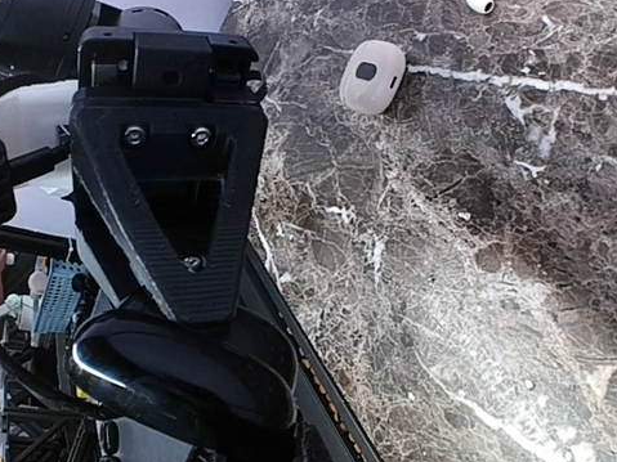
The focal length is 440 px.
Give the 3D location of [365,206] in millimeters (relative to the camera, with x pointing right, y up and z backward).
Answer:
(38, 16, -295)

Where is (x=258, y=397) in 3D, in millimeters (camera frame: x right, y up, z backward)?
(-10, -36, -91)

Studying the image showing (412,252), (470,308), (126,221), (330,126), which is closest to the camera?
(126,221)

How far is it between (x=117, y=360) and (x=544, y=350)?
0.184m

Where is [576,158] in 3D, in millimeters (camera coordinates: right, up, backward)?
(132, 34, -188)

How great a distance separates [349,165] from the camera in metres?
0.313

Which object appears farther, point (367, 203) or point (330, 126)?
point (330, 126)

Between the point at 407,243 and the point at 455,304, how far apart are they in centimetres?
5.0

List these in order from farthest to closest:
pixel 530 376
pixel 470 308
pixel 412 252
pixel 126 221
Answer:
pixel 412 252 > pixel 470 308 > pixel 530 376 > pixel 126 221

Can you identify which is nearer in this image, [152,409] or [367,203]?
[152,409]

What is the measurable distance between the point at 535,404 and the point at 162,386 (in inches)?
6.92

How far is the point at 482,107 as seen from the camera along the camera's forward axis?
0.235 metres

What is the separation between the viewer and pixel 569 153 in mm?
191

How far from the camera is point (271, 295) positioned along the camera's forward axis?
0.355m

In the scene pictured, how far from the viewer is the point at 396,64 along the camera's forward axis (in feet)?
0.899

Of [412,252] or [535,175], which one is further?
[412,252]

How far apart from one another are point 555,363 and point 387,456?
0.114 m

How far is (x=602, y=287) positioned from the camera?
0.169 meters

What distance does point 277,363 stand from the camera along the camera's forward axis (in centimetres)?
10.6

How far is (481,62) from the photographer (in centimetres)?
23.9

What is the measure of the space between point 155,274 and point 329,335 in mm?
207

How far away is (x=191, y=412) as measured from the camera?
3.36 inches

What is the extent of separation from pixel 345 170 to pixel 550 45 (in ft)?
0.540
